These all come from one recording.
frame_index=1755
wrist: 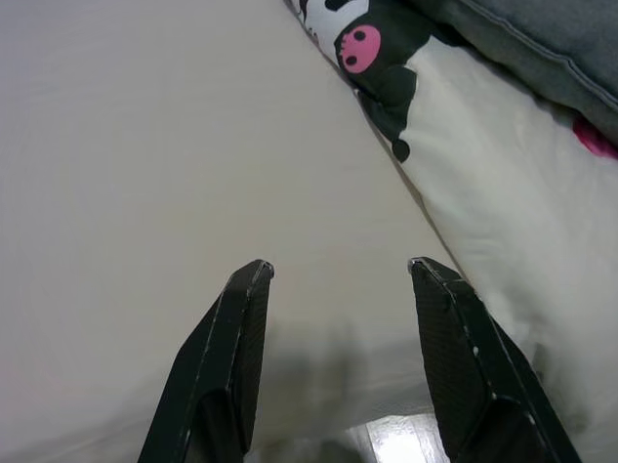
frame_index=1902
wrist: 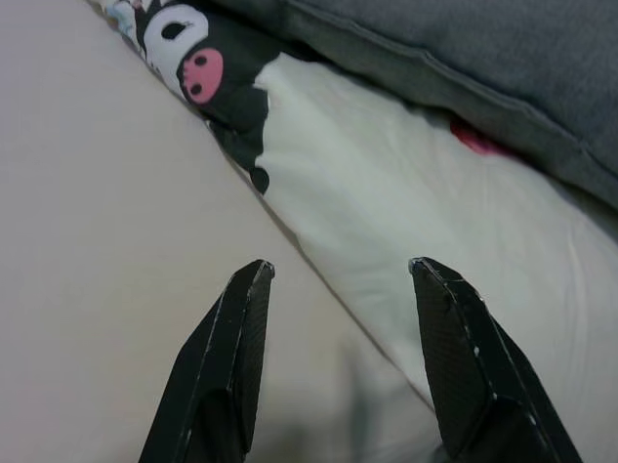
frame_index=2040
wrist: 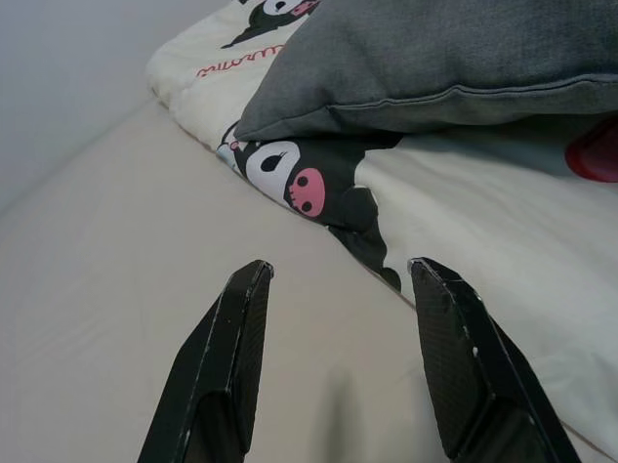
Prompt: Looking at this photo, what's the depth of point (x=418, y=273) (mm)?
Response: It's roughly 110 mm from the lens.

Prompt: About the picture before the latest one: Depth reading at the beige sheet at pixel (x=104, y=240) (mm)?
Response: Roughly 237 mm from the viewpoint.

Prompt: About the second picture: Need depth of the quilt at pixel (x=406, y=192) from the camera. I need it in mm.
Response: It's 216 mm away.

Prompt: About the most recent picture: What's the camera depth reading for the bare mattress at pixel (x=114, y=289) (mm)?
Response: It's 418 mm away.

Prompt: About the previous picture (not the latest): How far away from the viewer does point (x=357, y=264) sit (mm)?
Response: 206 mm, roughly.

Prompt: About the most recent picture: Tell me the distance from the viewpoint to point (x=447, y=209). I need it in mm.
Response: Close to 240 mm.

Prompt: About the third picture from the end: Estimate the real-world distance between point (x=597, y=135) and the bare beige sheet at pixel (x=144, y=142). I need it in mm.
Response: Roughly 358 mm.

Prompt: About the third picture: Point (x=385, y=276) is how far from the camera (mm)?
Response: Somewhere near 253 mm.

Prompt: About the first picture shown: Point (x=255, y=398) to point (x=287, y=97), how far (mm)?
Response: About 311 mm apart.

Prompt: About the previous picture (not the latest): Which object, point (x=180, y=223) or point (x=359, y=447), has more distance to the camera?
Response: My answer is point (x=180, y=223).

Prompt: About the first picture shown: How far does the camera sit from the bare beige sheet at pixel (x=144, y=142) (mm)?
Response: Looks like 350 mm.

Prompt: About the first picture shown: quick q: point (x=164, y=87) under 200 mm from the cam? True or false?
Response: false

